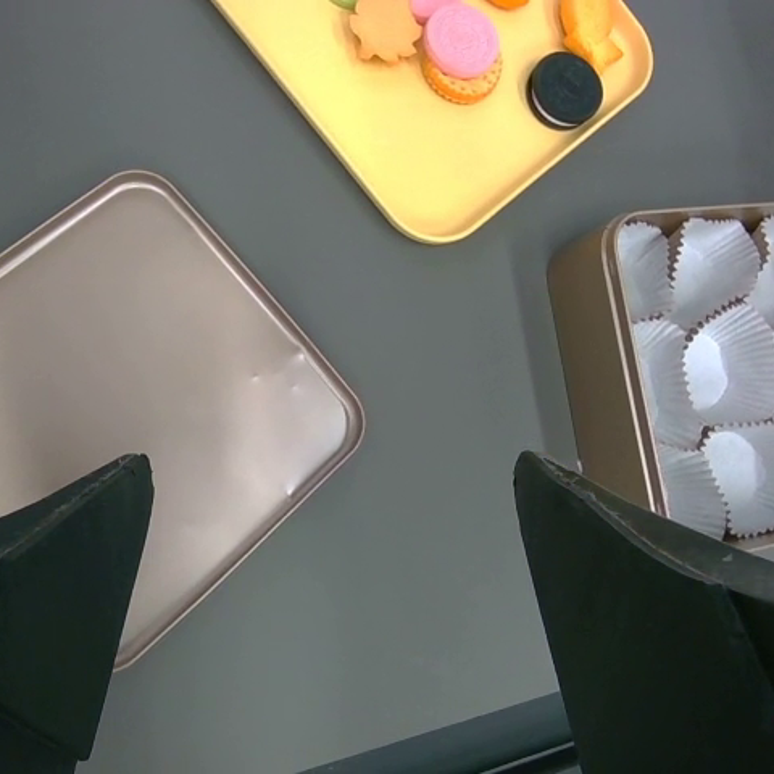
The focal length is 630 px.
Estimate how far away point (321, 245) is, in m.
0.345
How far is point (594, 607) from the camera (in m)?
0.103
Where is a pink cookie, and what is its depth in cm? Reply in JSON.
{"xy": [460, 36], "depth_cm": 35.6}
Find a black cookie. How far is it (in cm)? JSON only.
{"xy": [565, 84], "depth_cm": 37.6}
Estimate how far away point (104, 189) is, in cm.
31.8
